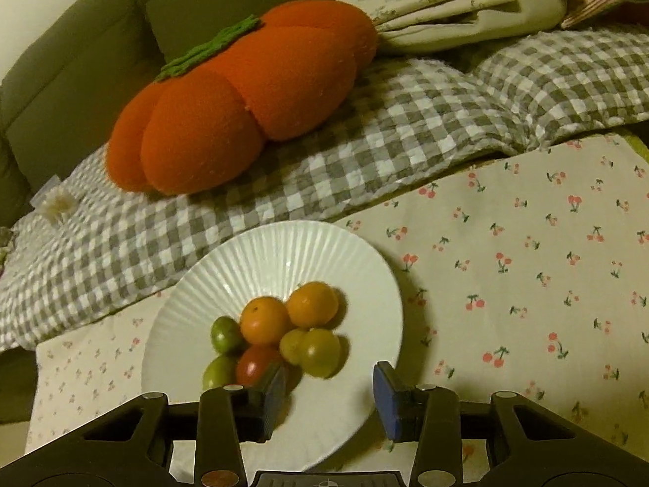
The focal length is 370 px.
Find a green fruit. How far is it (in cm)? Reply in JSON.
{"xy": [225, 332], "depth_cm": 27.7}
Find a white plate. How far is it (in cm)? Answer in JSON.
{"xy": [267, 261], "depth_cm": 31.1}
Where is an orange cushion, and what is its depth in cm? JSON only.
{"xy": [200, 140], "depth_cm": 30.1}
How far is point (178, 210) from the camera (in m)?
0.377
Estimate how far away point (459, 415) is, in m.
0.081
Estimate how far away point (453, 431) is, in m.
0.074
